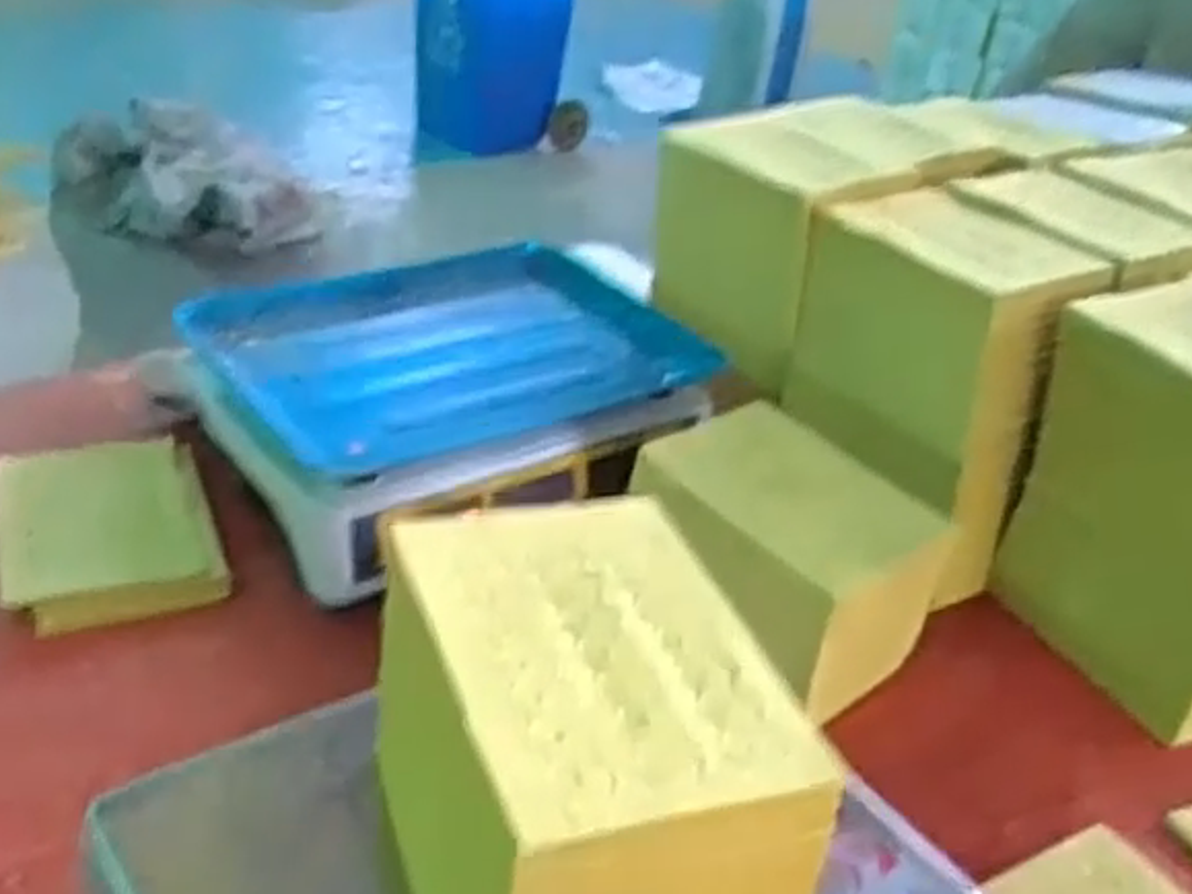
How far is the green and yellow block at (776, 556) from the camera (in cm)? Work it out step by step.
Endpoints: (682, 430), (882, 682)
Physical span ≈ 19.4 cm
Span in pixels = sqrt((882 - 682)^2 + (682 - 430)^2) = 322 px
Focal length ≈ 1270 px
Depth = focal length * physical span / span in pixels = 1270 * 19.4 / 322 = 76.5 cm
